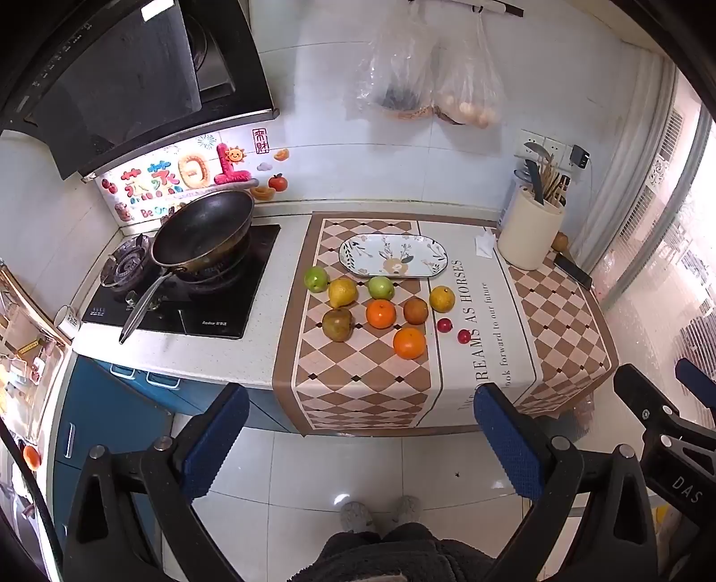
[request] Which way could the phone slide in the image and risk hitting the yellow pear at pixel x=343, y=292, left or right?
[reply] left
[request] Where would you grab the phone, its right or left side, to pull it out toward the nearest side edge of the image?
[reply] right
[request] Which way, right or left, should the robot turn its wrist to bring the black pan at pixel x=204, y=231 to the middle of the picture?
[reply] left
